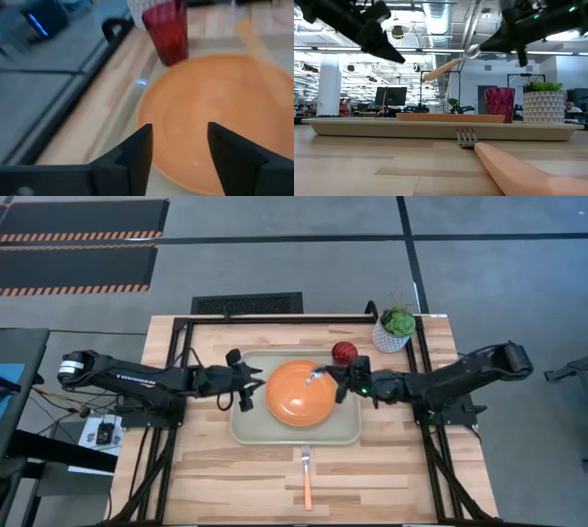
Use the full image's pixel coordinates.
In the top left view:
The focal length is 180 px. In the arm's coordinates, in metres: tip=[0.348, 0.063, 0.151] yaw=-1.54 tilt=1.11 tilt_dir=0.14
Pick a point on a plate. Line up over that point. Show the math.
Plate: pixel (226, 113)
Spot straight below the gripper: (196, 189)
Error right in the picture ≈ 0.059 m
Error up in the picture ≈ 0.112 m
Picture right, in the arm's axes = (cos(yaw), sin(yaw)) = (cos(-1.54), sin(-1.54)) = (0.031, -1.000)
Picture up, in the arm's axes = (-sin(yaw), cos(yaw)) = (1.000, 0.031)
Move = error right × picture right + error up × picture up = 0.059 × (0.031, -1.000) + 0.112 × (1.000, 0.031) = (0.114, -0.056) m
Target = tip + move = (0.348, 0.063) + (0.114, -0.056) = (0.462, 0.007) m
Length of the move = √(0.114² + (-0.056)²) = 0.127 m
Lined up before the move (within 0.02 m)? 0.127 ≥ 0.02, so no
